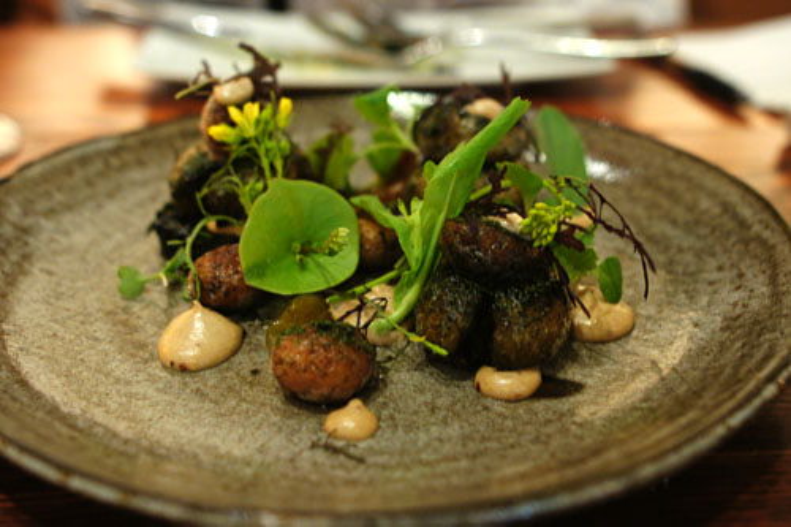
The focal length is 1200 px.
What's the round green leaf at (295, 231)'s width in inches?
=> Roughly 1.4in.
For a two-finger grasp, how wide is the green herb sprig at (435, 209) in inches?
=> I'd say 1.2in.
depth from camera for the round green leaf at (295, 231)
(in inches)
=> The round green leaf at (295, 231) sits about 14.9in away.
How wide must the gripper open to fit around the young potato at (323, 361) in inches?
=> Roughly 1.1in.
